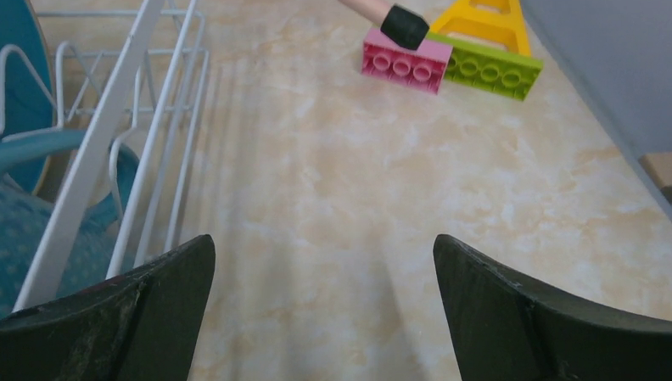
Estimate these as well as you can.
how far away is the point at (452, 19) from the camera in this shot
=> ~31.6 centimetres
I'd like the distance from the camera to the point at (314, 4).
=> ~35.2 centimetres
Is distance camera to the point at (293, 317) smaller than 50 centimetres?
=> Yes
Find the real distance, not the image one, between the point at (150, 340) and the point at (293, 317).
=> ~11.1 centimetres
